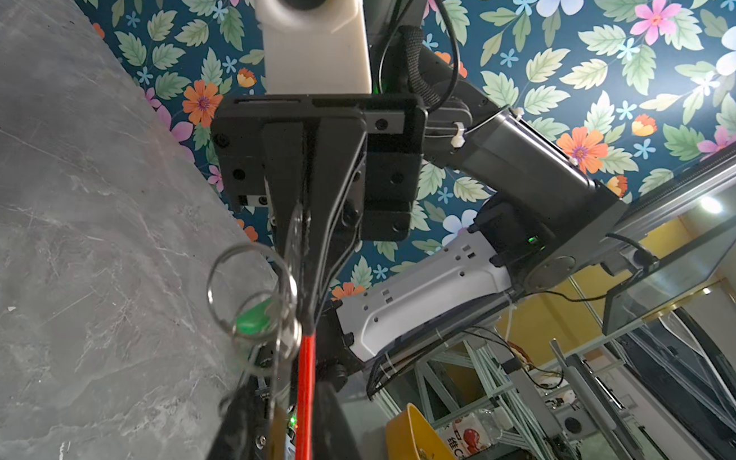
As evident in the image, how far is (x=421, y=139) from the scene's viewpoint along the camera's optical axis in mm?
191

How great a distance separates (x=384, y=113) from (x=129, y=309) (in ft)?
1.158

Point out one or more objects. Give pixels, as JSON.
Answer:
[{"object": "green tag", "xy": [256, 318]}]

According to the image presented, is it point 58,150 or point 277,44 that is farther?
point 58,150

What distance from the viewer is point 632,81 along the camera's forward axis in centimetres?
72.2

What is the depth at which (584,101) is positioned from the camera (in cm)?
73.0

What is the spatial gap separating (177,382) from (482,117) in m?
0.380

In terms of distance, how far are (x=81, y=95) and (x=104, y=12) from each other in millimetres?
298

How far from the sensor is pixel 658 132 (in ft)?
2.469

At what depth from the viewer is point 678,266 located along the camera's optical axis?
2.267 feet

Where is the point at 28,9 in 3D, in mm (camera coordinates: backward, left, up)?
(-443, 500, 306)

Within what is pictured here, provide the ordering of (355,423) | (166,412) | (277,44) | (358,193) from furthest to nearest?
(355,423) → (166,412) → (358,193) → (277,44)

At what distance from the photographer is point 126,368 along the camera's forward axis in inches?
13.30

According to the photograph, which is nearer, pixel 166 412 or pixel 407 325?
pixel 166 412

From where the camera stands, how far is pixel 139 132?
0.547 m

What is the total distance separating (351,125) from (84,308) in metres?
0.328

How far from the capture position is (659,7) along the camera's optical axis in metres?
0.686

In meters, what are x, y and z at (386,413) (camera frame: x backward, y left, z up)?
(-0.856, -0.027, -0.356)
